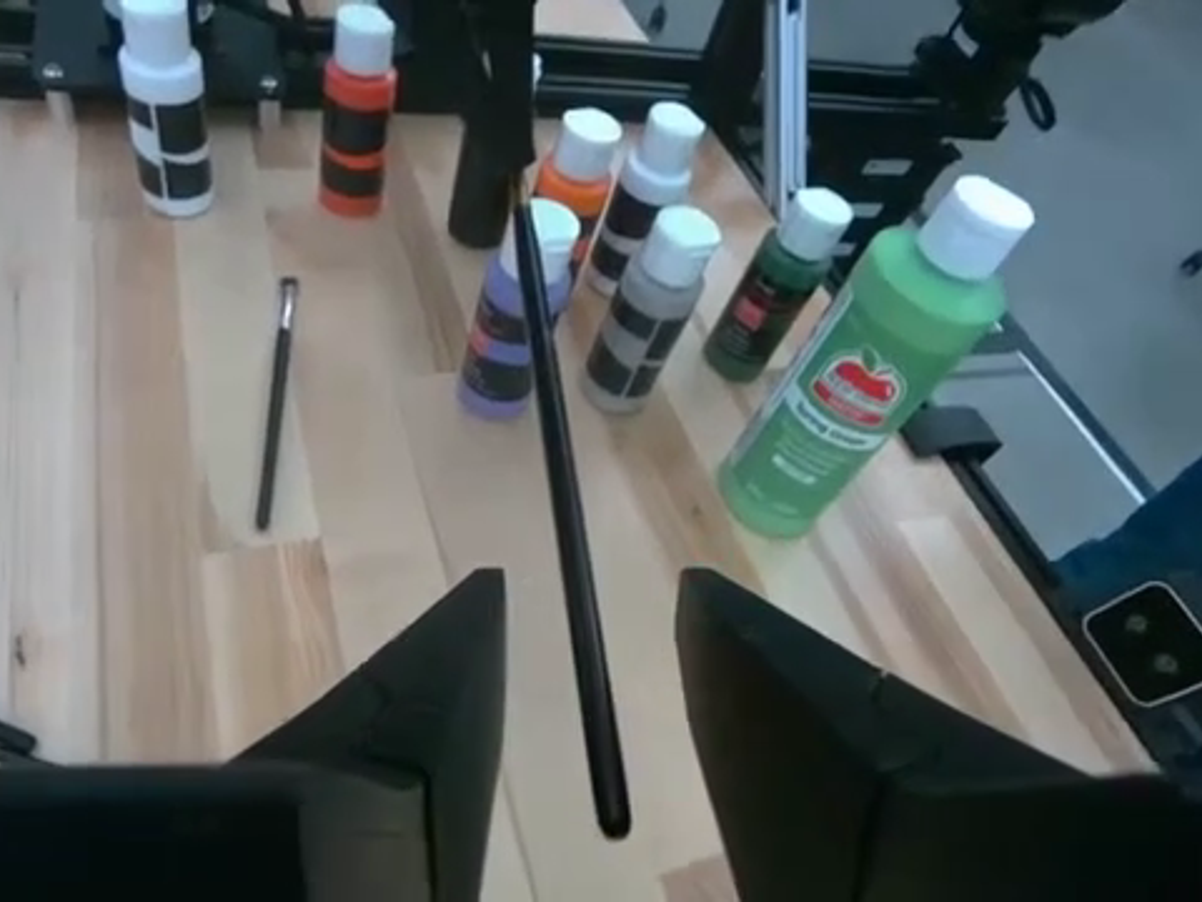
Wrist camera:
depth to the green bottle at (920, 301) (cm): 26.5
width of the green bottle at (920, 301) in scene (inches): 1.9
